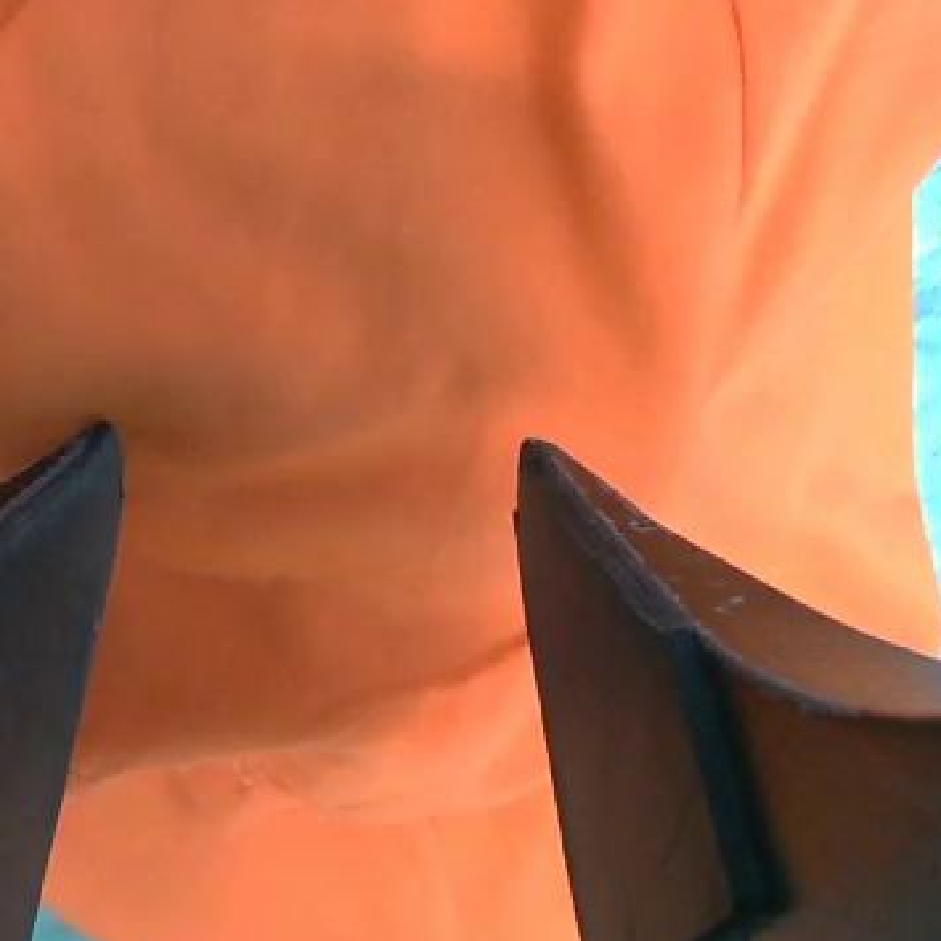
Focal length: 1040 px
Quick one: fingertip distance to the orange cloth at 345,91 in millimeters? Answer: About 52 millimeters.
